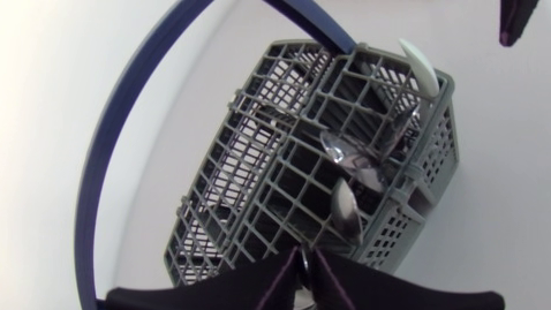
Prompt: Suppose a toy car drives from the smooth blue handle straight to the photo's left side. Does it have to cross the middle of the photo?
Response: No

Prompt: If the image were mistakenly rotated a full 360 degrees, which side of centre would the smooth blue handle land on, left or right?
Response: Left

